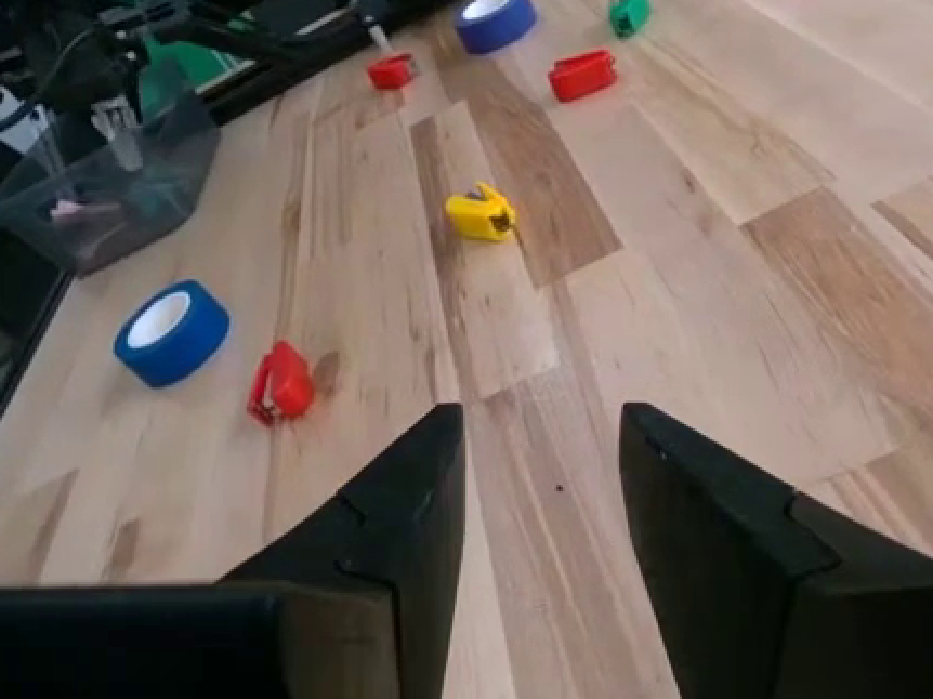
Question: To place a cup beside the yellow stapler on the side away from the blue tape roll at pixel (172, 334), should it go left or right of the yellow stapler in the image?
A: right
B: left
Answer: A: right

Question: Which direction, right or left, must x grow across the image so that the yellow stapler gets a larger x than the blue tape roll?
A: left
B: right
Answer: B: right

